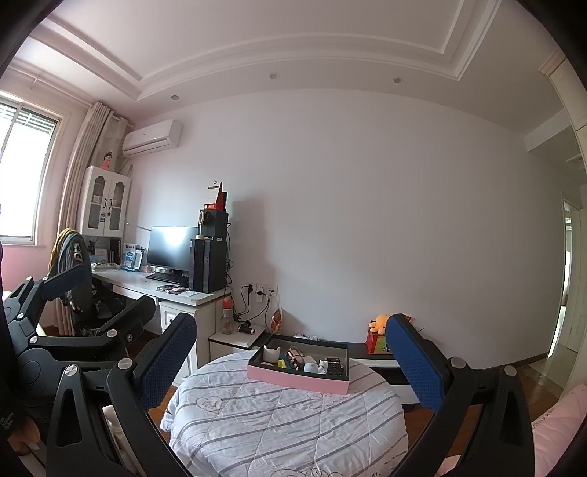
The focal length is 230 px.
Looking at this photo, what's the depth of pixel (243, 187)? Around 1.797 m.
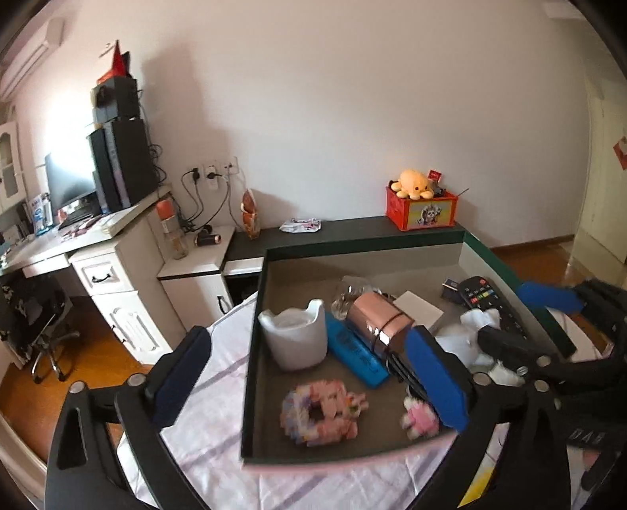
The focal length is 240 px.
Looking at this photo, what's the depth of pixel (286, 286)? Around 0.302 m.
